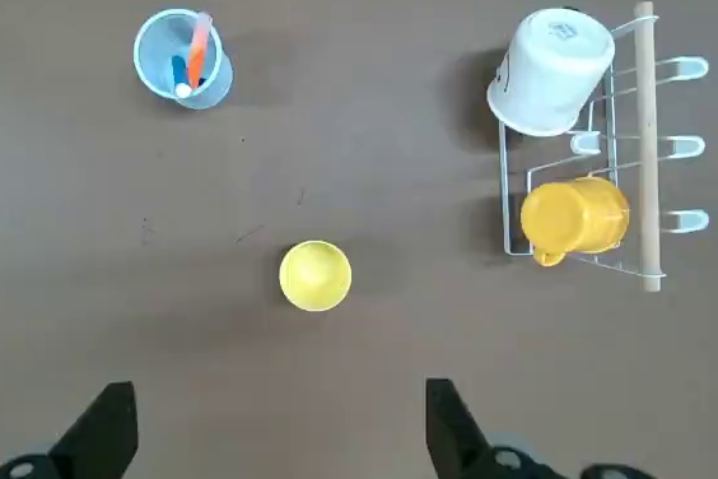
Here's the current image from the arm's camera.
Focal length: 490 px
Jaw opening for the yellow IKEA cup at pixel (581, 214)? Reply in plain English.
Around 98 mm, I'd say.
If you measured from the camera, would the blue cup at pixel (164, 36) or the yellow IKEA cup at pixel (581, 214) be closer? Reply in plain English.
Pretty sure it's the yellow IKEA cup.
